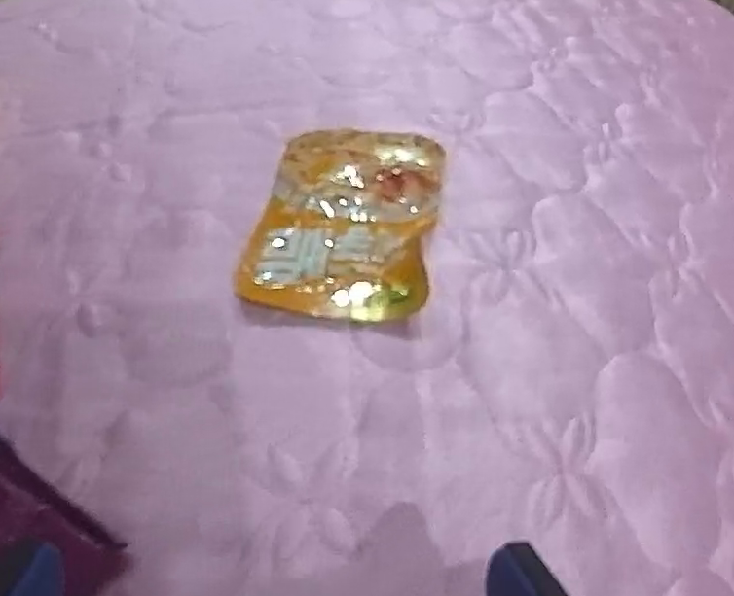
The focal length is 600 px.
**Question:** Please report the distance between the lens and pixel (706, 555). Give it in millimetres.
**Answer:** 143 millimetres.

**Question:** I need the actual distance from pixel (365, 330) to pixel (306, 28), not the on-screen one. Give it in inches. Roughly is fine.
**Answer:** 7 inches.

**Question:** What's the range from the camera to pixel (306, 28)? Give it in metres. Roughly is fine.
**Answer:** 0.29 metres.

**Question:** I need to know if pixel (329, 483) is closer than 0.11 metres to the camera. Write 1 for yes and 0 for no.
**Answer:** 0

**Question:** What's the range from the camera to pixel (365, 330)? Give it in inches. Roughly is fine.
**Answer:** 7 inches.

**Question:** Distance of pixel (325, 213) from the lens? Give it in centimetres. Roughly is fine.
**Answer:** 20 centimetres.

